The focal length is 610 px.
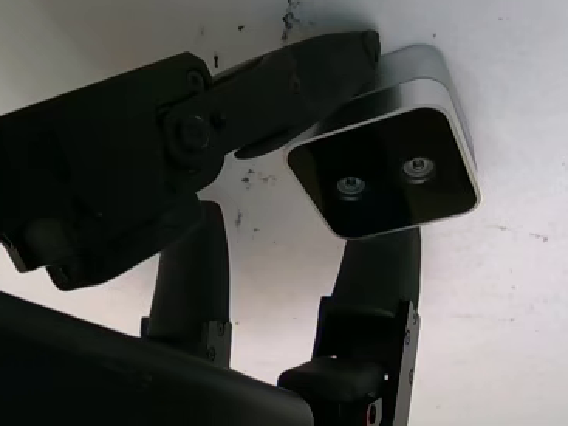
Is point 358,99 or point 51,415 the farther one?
point 358,99

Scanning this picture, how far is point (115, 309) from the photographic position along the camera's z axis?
0.897ft

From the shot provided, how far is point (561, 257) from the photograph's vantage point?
0.744ft

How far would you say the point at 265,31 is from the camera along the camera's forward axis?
0.158m

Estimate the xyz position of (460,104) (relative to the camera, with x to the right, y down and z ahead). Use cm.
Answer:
(4.9, -3.0, 17.2)

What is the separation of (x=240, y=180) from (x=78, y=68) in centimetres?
6.2

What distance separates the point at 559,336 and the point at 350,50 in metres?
0.209

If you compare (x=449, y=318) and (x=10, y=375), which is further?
(x=449, y=318)

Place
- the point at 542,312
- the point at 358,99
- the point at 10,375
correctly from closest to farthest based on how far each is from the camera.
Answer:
1. the point at 10,375
2. the point at 358,99
3. the point at 542,312

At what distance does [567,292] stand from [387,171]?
137 millimetres

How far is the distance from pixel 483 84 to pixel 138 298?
0.173 metres

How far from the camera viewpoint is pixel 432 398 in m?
0.356

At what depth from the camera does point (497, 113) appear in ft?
0.569

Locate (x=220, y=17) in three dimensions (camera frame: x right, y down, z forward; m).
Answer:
(-0.016, -0.049, 0.156)

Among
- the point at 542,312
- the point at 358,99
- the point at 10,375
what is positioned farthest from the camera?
the point at 542,312

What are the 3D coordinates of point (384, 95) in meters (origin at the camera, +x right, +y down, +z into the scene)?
(0.022, -0.026, 0.139)

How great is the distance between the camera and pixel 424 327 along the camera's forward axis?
28.1cm

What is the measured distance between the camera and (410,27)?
15.6 centimetres

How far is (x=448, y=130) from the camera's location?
138mm

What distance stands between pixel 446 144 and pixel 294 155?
36 mm

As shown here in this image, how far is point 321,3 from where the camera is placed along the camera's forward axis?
0.152 m

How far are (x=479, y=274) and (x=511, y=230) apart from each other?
0.031 metres

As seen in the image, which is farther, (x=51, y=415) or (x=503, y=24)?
(x=503, y=24)
